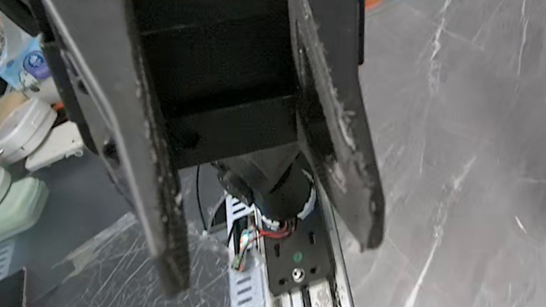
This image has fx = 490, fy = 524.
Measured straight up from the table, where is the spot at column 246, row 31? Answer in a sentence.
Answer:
The spot at column 246, row 31 is 350 millimeters above the table.
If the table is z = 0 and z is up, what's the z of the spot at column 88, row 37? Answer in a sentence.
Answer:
Measured up from the table, the spot at column 88, row 37 is at 387 millimeters.
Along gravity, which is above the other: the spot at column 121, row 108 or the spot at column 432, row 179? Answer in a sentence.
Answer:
Of the spot at column 121, row 108 and the spot at column 432, row 179, the spot at column 121, row 108 is higher.
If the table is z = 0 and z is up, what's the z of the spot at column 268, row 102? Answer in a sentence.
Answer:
The spot at column 268, row 102 is 329 millimeters above the table.
